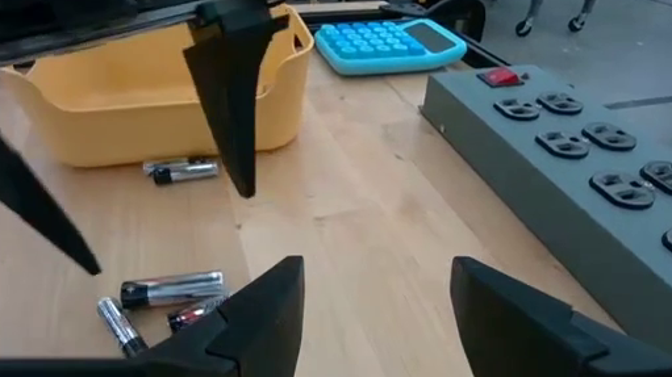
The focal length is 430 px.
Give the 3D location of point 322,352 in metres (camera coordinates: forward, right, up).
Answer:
(0.196, -0.006, -0.076)

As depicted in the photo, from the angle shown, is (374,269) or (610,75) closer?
(374,269)

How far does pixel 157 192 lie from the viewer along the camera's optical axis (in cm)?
28.5

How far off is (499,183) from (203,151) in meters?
0.21

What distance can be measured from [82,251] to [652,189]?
0.29m

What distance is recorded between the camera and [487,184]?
307mm

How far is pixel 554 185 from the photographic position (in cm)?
24.2

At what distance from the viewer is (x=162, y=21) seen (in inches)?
6.44

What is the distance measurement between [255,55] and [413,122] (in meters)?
0.23

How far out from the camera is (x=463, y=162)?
0.33 metres

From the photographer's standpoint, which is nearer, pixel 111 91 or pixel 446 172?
pixel 446 172

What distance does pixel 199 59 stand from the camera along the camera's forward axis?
0.616 ft

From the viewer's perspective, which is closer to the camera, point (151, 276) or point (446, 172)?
point (151, 276)

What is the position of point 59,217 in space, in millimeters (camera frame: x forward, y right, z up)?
(150, -97, -10)

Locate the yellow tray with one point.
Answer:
(154, 97)

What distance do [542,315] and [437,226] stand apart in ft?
0.66

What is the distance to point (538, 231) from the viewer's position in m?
0.26

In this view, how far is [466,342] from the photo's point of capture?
9.5 cm
